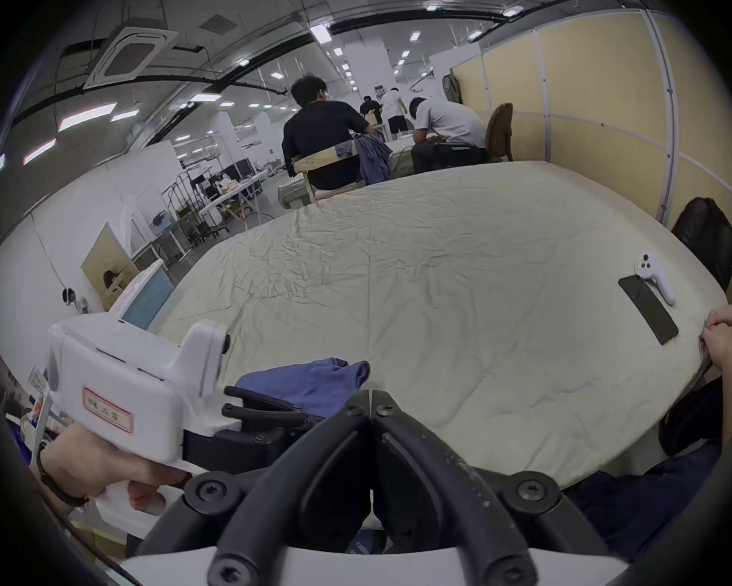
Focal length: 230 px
Input: hey which is further back, pixel x=407, y=229 or pixel x=565, y=261
(A) pixel x=407, y=229
(B) pixel x=565, y=261
Output: (A)
Input: Depth to pixel x=354, y=117, please.
(A) 79.5 in
(B) 12.9 in
(C) 43.4 in
(D) 23.7 in
Output: (C)
Input: Seen from the camera, which is farther off, pixel x=541, y=216 or pixel x=307, y=421?
(A) pixel x=541, y=216
(B) pixel x=307, y=421
Output: (A)
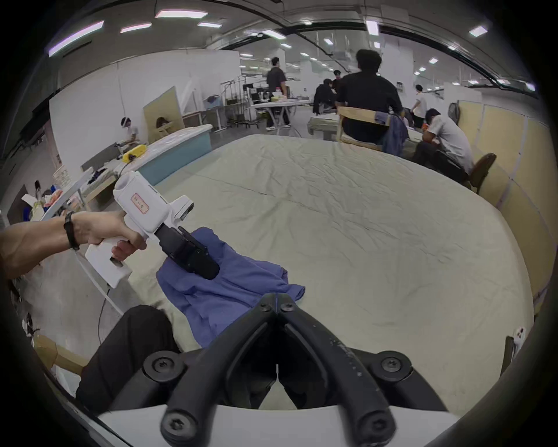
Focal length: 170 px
Input: hey which is further back, pixel x=230, y=116 or pixel x=294, y=174
(A) pixel x=230, y=116
(B) pixel x=294, y=174
Output: (A)
Input: Depth to pixel x=158, y=217, please.
(A) 15.7 in
(B) 8.0 in
Output: (B)
Input: Seen from the camera, which is farther off, pixel x=188, y=349 or pixel x=230, y=81?
(A) pixel x=230, y=81
(B) pixel x=188, y=349
Output: (A)
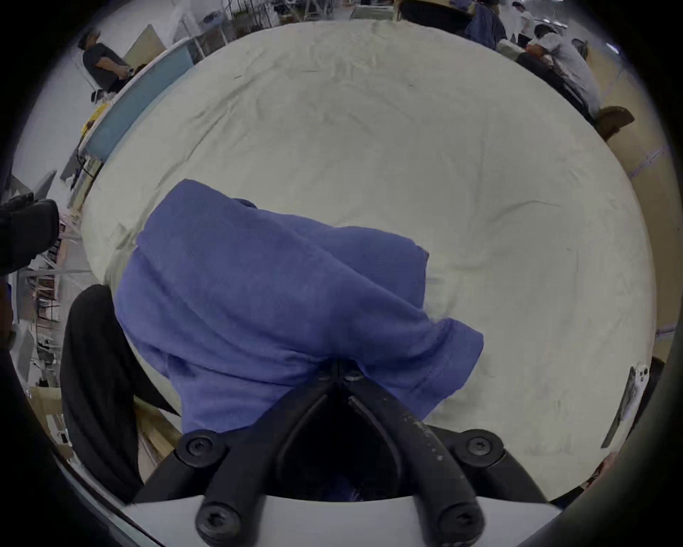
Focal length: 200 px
Input: Depth to pixel x=332, y=242, please.
(A) 3.8 in
(B) 2.1 in
Output: (A)
Input: Seen from the camera, which is farther off, pixel x=454, y=245 or pixel x=253, y=365?
(A) pixel x=454, y=245
(B) pixel x=253, y=365
Output: (A)
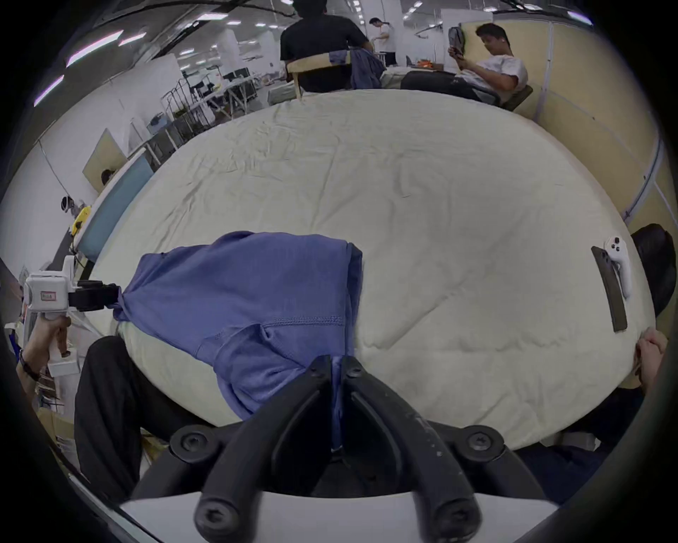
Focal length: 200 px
Input: Depth to pixel x=278, y=262, please.
(A) 6.8 in
(B) 10.1 in
Output: (A)
Input: Seen from the camera, which is farther off, pixel x=292, y=386 or pixel x=267, y=189?
(A) pixel x=267, y=189
(B) pixel x=292, y=386
Output: (A)
